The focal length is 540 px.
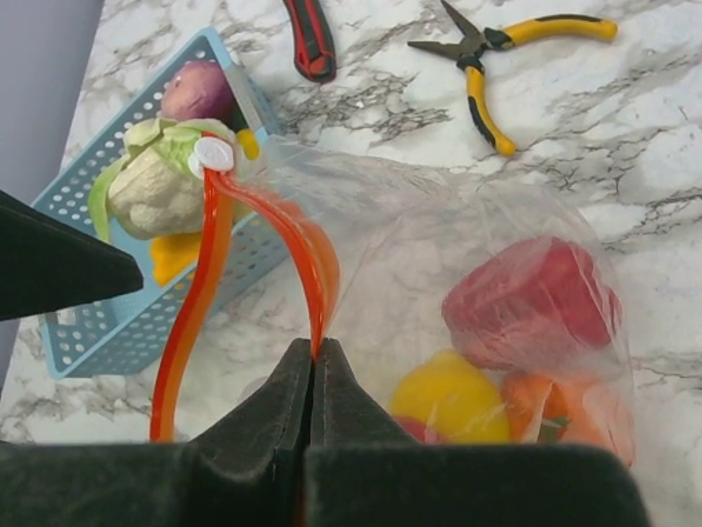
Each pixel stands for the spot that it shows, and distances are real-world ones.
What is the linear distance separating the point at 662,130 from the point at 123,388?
53.0 cm

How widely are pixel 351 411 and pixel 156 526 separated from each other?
6.5 centimetres

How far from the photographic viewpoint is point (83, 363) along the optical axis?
1.542ft

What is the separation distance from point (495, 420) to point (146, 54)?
62.2 cm

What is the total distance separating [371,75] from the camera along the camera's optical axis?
49.0 cm

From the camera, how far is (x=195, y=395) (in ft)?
1.647

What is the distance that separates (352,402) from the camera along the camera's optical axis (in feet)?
0.328

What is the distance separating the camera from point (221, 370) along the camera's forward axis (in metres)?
0.492

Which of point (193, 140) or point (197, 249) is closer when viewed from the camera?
point (193, 140)

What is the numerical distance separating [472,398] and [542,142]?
0.206m

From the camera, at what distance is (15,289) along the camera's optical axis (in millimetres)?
190

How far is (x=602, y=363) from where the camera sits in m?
0.312

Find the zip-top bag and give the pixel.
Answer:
[419,224]

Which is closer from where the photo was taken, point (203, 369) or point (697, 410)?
point (697, 410)

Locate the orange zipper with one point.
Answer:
[188,300]

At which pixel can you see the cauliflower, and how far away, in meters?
[151, 185], 0.384 meters

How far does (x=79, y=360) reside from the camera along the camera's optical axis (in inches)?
18.36

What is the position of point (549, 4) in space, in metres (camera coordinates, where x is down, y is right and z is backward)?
(-0.198, 0.152, -0.420)

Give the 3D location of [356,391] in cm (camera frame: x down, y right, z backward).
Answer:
(2.5, 0.1, -10.7)

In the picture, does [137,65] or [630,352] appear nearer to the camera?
[630,352]
